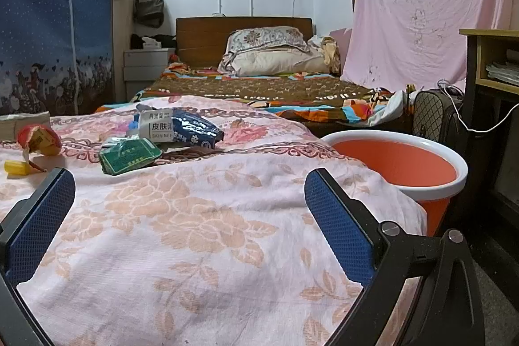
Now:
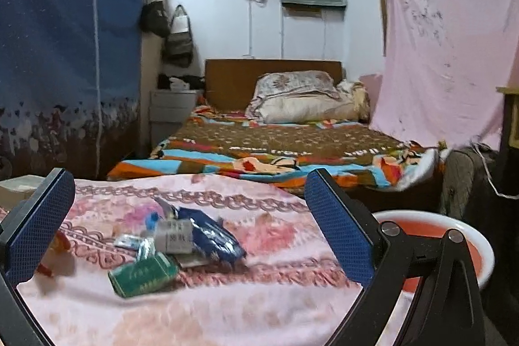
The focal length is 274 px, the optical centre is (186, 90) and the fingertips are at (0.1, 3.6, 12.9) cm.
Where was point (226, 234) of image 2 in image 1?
[203, 121]
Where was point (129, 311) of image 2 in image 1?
[119, 184]
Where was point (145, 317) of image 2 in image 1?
[134, 185]
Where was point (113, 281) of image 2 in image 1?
[103, 160]
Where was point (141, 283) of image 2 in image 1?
[129, 160]
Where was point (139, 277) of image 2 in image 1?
[127, 156]
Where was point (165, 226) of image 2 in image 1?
[147, 117]
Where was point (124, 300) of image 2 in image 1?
[113, 177]
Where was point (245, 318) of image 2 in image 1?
[229, 179]
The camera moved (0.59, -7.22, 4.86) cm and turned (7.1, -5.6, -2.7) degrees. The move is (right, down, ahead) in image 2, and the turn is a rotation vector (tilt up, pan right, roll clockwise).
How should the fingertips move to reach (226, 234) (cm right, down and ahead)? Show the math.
Same point in image 1: (203, 121)
Lens distortion: too large to triangulate
Estimated depth ≈ 24.7 cm
Right of the camera ≈ 4.0 cm
Down from the camera ≈ 14.5 cm
Offset = (right, down, depth) - fingertips = (4.0, 14.5, 24.7) - (0.1, 3.6, 12.9) = (3.9, 10.9, 11.8) cm
Between the fingers? no
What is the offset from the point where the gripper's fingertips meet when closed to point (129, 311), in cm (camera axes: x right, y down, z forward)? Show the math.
Same point in image 1: (119, 184)
Lens distortion: too large to triangulate
Estimated depth ≈ 16.1 cm
Right of the camera ≈ -4.5 cm
Down from the camera ≈ 17.5 cm
Offset = (right, down, depth) - fingertips = (-4.5, 17.5, 16.1) - (0.1, 3.6, 12.9) = (-4.6, 13.9, 3.2) cm
Between the fingers? no
